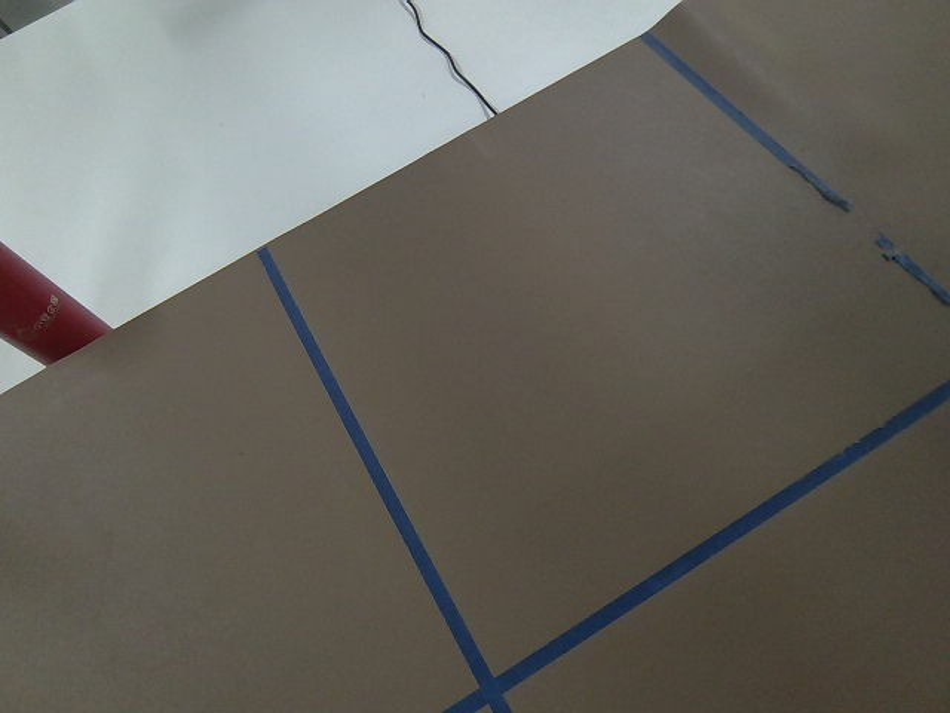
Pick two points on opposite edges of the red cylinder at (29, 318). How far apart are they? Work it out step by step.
Physical size ≈ 5.9 cm
Edges: (12, 341), (56, 285)
Size in pixels = √((56 − 12)² + (341 − 285)²) = 71 px
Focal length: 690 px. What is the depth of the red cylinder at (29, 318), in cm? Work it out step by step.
Depth = focal length × physical size ÷ size in pixels = 690 × 5.9 ÷ 71 = 57.3 cm
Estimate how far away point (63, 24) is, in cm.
97.9
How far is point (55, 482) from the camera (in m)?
0.531
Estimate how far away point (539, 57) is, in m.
0.795
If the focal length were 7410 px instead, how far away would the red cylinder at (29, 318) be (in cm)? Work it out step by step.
Depth = focal length × physical size ÷ size in pixels = 7410 × 5.9 ÷ 71 = 615.8 cm
